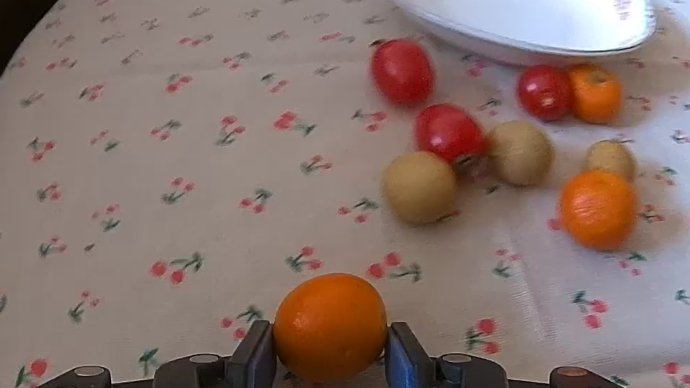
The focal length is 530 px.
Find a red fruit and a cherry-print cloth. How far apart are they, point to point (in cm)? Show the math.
Red fruit: at (400, 65), depth ≈ 24.1 cm
Cherry-print cloth: at (180, 148), depth ≈ 23.2 cm
Gap across the image ≈ 10.8 cm
Depth gap = 24.1 - 23.2 = 0.9 cm
Distance = √(gap across the image² + depth gap²) = √(10.8² + 0.9²) = 10.8 cm
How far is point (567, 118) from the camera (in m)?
0.253
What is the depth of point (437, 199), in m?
0.200
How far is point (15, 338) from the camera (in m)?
0.168
